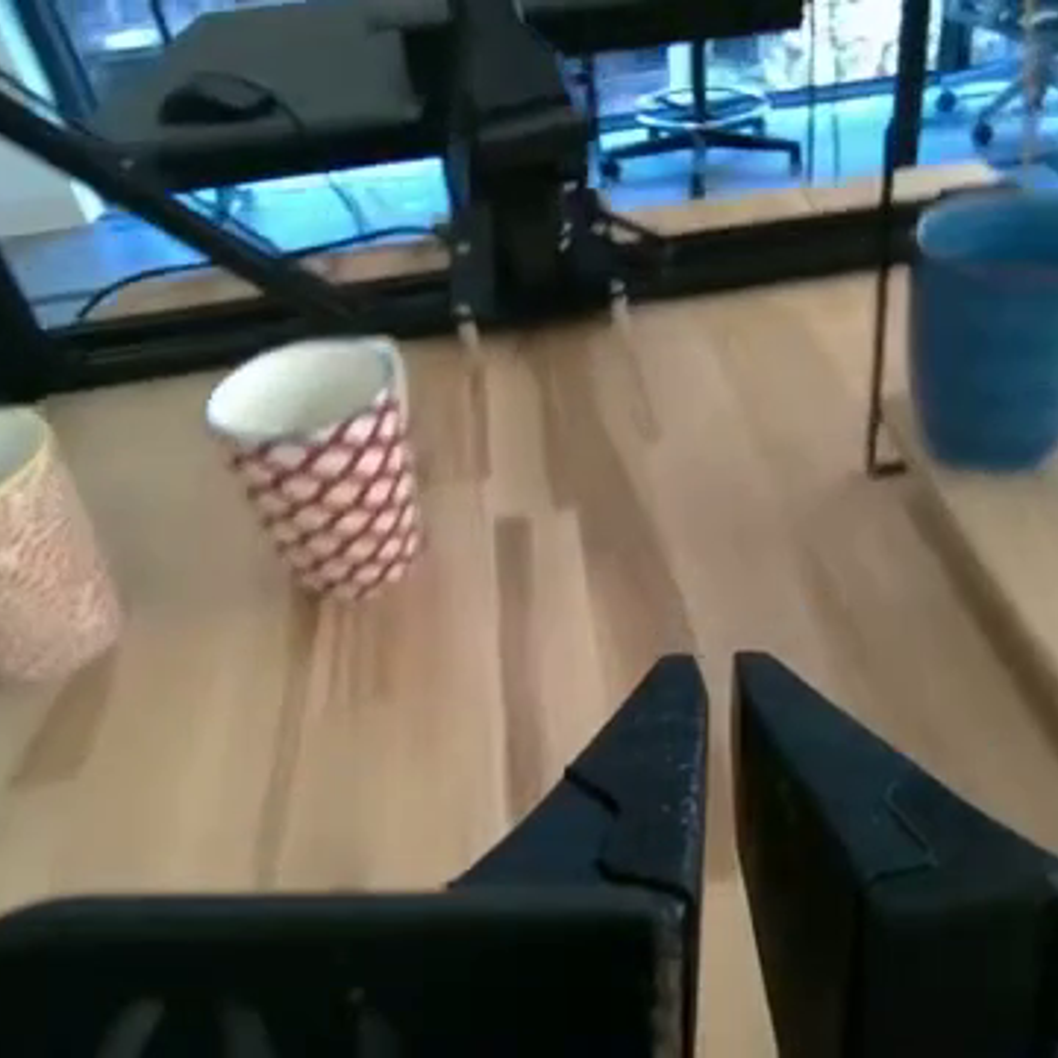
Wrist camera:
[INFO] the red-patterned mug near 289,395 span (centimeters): 12.2
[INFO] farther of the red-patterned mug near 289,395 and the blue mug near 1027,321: red-patterned mug
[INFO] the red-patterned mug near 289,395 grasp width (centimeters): 7.5
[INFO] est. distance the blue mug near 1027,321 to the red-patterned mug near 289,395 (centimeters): 32.9
